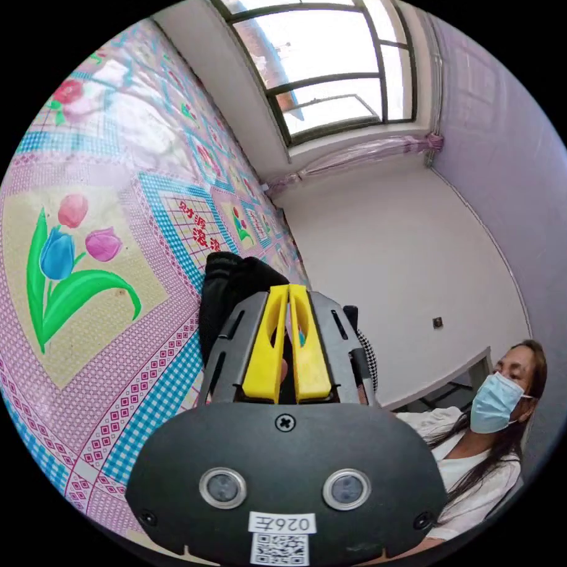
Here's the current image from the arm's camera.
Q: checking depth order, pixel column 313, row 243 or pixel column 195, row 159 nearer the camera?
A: pixel column 195, row 159
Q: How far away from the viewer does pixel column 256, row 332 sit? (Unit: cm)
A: 8.6
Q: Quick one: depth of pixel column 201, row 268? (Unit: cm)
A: 28.2
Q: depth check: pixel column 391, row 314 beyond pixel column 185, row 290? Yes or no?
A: yes
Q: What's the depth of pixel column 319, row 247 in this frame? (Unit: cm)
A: 165.7
